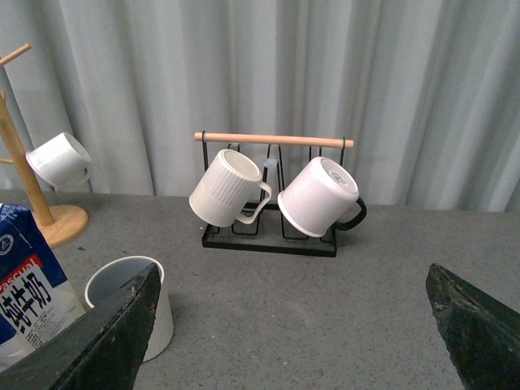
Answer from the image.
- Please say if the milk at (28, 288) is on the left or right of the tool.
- Left
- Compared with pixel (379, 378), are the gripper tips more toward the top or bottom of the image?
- Top
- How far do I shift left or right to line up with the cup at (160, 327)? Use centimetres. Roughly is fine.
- 12 cm left
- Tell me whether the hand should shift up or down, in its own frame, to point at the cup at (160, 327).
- Down
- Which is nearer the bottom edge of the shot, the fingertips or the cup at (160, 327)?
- The cup at (160, 327)
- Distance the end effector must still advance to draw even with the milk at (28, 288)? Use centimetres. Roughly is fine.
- About 13 cm
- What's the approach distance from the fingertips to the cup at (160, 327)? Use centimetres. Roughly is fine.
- About 17 cm
